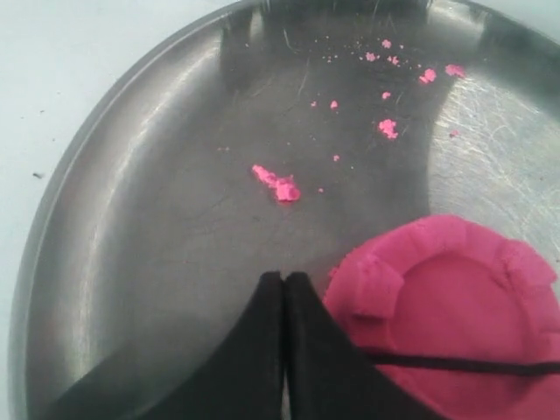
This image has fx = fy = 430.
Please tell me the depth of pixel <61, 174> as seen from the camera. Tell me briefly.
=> Pixel <61, 174> lies at roughly 5.2 inches from the camera.
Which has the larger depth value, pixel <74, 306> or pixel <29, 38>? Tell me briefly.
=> Between pixel <29, 38> and pixel <74, 306>, the one that lies farther from the camera is pixel <29, 38>.
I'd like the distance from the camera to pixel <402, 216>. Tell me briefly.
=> Pixel <402, 216> lies at roughly 6.3 inches from the camera.
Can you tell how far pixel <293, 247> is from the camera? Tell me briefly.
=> The camera sees pixel <293, 247> at a depth of 5.8 inches.
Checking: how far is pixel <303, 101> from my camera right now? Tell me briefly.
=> Seen from the camera, pixel <303, 101> lies at a depth of 6.8 inches.
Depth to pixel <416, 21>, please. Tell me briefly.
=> Pixel <416, 21> lies at roughly 7.8 inches from the camera.
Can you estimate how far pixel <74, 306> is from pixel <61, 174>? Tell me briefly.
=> A string stretched from pixel <61, 174> to pixel <74, 306> would measure 1.6 inches.
